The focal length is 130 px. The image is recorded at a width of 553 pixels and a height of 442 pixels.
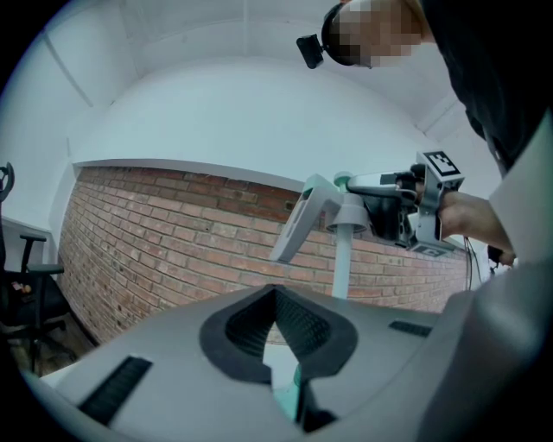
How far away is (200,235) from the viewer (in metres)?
0.52

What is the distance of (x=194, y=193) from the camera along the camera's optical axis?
1.831ft

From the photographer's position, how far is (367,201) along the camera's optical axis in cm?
18.6

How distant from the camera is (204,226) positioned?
1.735 feet

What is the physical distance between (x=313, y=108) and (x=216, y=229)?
837 mm

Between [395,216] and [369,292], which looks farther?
[369,292]

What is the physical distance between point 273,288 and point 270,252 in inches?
17.21

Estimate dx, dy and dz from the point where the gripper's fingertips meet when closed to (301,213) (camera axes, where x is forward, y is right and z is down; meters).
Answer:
(0.049, 0.024, -0.063)

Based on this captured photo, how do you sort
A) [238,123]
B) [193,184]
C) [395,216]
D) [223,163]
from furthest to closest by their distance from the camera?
[193,184] > [238,123] > [223,163] > [395,216]

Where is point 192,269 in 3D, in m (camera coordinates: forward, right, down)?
(0.479, -0.356, 0.205)

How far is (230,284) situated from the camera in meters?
0.48

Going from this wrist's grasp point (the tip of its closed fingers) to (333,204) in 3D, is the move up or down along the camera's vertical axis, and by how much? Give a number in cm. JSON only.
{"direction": "up", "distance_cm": 7.7}

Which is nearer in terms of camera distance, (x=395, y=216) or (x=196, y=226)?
(x=395, y=216)

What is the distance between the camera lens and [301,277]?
52.0 cm

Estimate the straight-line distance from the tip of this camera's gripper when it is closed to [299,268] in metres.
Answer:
0.45

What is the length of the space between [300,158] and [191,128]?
54.3 centimetres

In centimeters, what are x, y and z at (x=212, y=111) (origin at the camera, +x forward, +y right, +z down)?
(52.0, -32.9, -57.4)

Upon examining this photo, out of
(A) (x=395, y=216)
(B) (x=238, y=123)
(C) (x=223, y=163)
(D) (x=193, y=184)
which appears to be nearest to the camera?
(A) (x=395, y=216)

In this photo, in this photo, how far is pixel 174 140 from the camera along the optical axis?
18.08 inches

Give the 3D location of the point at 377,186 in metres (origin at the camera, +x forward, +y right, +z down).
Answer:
(0.157, 0.146, -0.051)

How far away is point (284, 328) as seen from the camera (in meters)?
0.09

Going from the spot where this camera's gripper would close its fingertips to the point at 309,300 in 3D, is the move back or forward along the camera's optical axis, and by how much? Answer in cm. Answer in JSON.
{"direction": "back", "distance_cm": 3.3}

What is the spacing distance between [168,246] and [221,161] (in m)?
0.45

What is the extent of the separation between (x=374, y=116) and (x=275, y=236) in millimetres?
1183

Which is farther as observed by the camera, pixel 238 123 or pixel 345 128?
pixel 345 128

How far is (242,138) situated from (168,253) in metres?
0.60

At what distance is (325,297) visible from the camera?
0.08 meters
